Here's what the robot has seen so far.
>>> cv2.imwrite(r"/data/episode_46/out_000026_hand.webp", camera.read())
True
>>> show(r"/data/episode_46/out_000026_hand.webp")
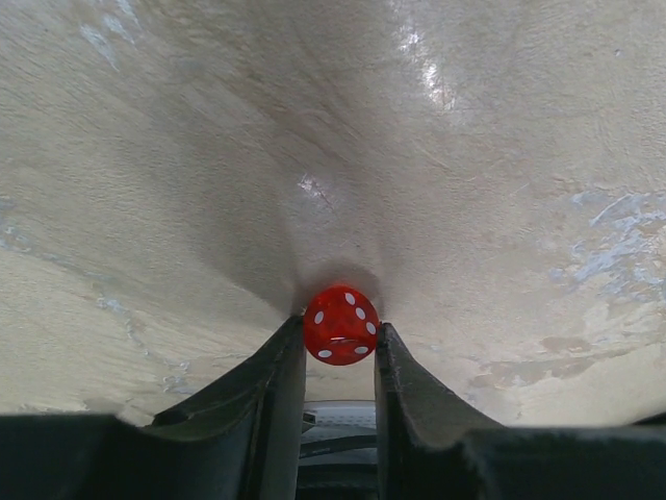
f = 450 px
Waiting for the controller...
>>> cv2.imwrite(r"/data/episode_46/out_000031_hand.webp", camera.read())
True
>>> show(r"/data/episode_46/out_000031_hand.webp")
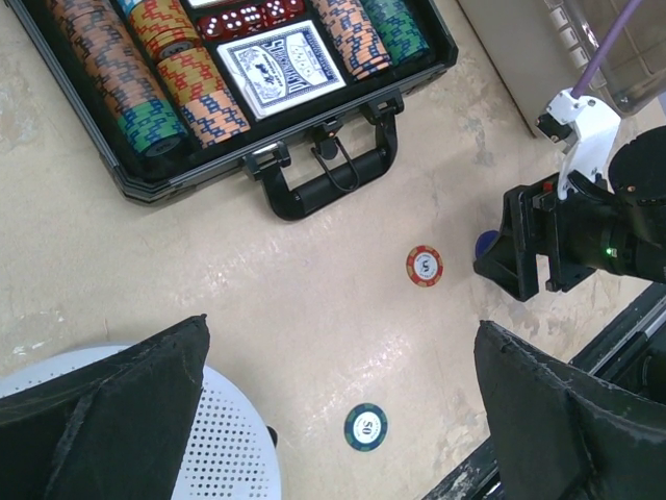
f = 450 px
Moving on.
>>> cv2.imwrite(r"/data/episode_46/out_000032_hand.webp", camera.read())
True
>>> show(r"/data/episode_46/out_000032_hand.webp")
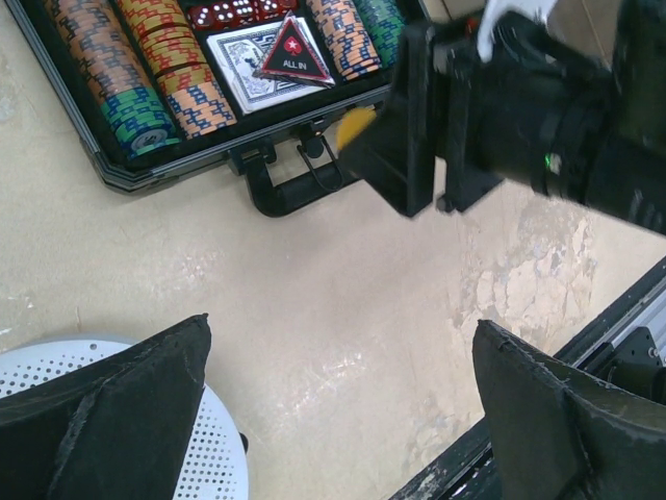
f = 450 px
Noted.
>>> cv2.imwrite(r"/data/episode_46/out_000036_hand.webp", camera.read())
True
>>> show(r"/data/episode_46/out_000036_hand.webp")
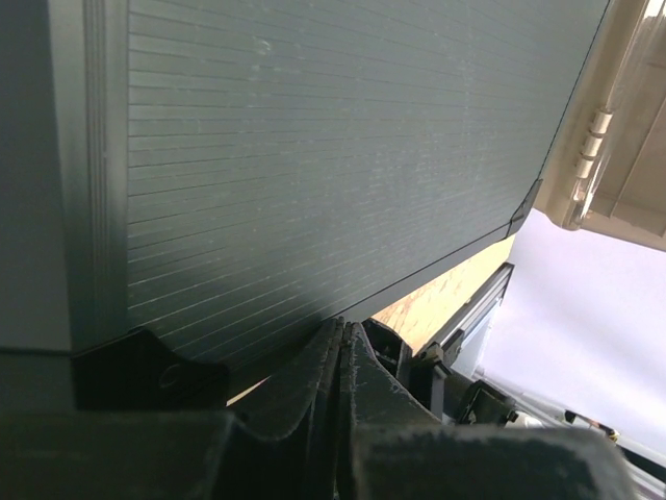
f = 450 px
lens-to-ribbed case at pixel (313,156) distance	10.9 cm
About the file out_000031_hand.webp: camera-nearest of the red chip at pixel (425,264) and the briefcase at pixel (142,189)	The briefcase
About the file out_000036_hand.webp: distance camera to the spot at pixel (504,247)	73.2 cm
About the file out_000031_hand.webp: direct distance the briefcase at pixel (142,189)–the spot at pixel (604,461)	29.9 cm
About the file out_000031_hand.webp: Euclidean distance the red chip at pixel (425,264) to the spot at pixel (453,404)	13.8 cm
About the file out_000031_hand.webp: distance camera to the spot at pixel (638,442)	5.8 cm
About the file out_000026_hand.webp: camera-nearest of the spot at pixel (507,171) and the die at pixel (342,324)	The spot at pixel (507,171)
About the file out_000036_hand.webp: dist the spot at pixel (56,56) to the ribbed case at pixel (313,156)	5.8 cm
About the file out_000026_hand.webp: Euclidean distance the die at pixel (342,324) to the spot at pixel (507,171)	6.1 cm
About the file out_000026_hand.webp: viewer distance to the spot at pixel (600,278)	14.6 cm
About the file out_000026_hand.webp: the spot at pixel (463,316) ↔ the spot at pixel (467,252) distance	3.5 cm
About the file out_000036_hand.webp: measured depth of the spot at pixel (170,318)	9.4 cm
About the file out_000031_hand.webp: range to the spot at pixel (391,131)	40.1 cm
